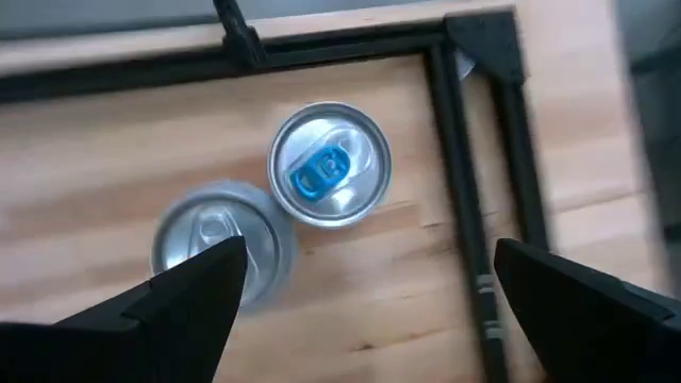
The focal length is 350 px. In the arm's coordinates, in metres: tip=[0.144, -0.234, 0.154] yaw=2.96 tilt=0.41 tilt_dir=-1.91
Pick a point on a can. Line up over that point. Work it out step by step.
Can: pixel (330, 160)
Where the gripper would land: (345, 224)
Error right in the image ≈ -0.015 m
Error up in the image ≈ 0.034 m
Image right, in the arm's axes = (cos(yaw), sin(yaw)) = (cos(2.96), sin(2.96)) = (-0.984, 0.181)
Image up, in the arm's axes = (-sin(yaw), cos(yaw)) = (-0.181, -0.984)
Move = error right × image right + error up × image up = -0.015 × (-0.984, 0.181) + 0.034 × (-0.181, -0.984) = (0.009, -0.036) m
Goal = tip + move = (0.144, -0.234) + (0.009, -0.036) = (0.153, -0.270) m
Distance to move = √(0.009² + (-0.036)²) = 0.037 m
Lined up already (within 0.02 m)? 0.037 ≥ 0.02, so no
